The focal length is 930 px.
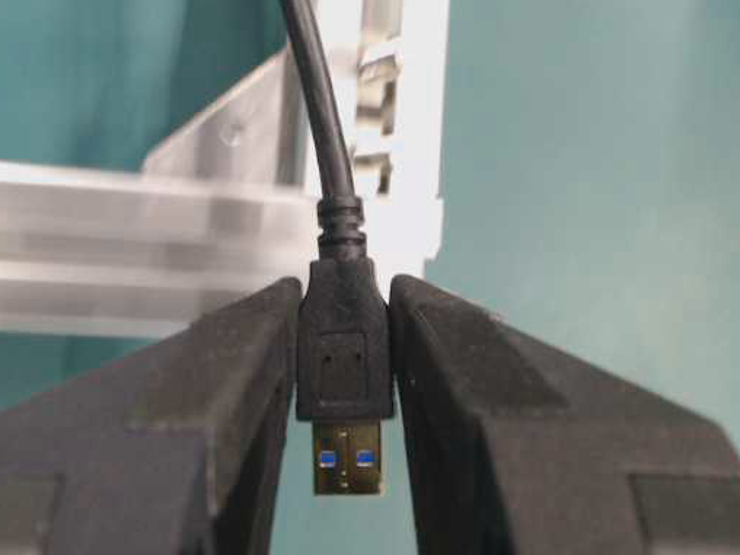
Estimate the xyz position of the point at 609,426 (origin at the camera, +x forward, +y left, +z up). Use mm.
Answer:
(84, -21, -13)

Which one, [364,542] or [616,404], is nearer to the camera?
[616,404]

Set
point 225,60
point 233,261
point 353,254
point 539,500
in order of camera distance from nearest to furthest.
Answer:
point 539,500 → point 353,254 → point 233,261 → point 225,60

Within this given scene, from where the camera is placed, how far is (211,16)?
0.197 metres

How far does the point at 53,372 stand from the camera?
0.616ft

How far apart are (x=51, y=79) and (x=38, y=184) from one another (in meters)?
0.048

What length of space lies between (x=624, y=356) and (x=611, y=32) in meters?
0.080

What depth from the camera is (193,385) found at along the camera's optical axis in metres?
0.092

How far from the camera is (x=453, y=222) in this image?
220mm

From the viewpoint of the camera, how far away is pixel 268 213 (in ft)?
0.532

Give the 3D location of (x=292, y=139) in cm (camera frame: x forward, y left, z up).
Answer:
(17.3, 1.5, 2.6)

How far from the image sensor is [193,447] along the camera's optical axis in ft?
0.258

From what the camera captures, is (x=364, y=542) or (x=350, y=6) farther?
(x=364, y=542)

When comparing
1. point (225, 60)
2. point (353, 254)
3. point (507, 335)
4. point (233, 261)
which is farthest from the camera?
point (225, 60)

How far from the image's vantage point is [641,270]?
23.7 centimetres

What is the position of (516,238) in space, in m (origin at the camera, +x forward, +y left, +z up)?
(0.226, -0.035, 0.009)

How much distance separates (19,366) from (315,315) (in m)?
0.082

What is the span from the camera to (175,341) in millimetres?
109

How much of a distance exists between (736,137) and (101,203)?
6.68 inches

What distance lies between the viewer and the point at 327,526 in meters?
0.213

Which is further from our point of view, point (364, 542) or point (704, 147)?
point (704, 147)

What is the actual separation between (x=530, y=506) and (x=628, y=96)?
0.594ft

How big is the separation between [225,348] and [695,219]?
0.171m
